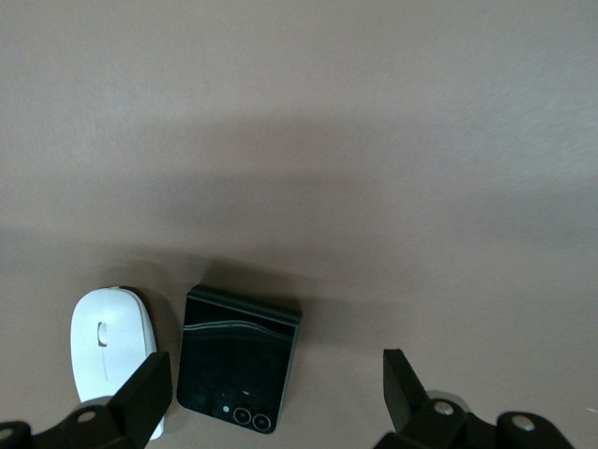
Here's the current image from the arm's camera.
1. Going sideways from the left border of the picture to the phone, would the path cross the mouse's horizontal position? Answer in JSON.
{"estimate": "yes"}
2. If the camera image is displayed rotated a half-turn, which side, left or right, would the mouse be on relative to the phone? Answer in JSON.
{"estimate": "right"}
